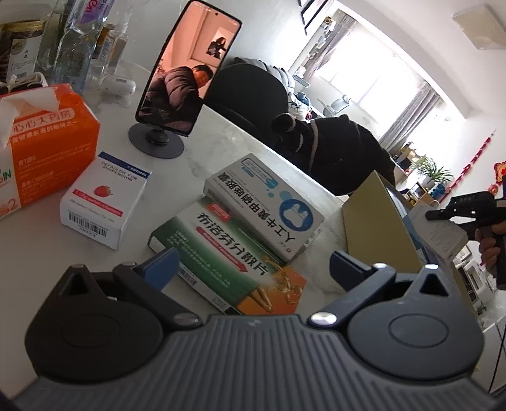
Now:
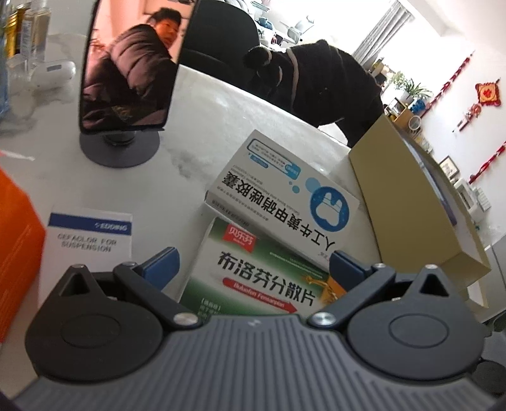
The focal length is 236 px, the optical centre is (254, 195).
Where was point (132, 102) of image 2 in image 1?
[170, 110]
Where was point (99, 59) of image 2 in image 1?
[158, 78]
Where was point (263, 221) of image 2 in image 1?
[240, 207]
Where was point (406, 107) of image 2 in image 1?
[427, 191]
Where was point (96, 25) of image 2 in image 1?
[162, 57]
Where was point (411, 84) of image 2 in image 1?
[433, 169]
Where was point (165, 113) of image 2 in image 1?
[191, 127]
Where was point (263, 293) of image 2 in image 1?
[223, 248]
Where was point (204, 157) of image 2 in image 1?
[212, 170]
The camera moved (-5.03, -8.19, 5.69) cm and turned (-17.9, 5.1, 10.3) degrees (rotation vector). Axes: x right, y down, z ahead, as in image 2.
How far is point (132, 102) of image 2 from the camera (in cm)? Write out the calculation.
Match in image 1: (170, 110)
Lens distortion: too large to triangulate
Depth by eye ≈ 15.1 cm
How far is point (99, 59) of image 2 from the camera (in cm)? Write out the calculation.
Match in image 1: (158, 78)
Lens distortion: too large to triangulate
Depth by eye ≈ 11.1 cm
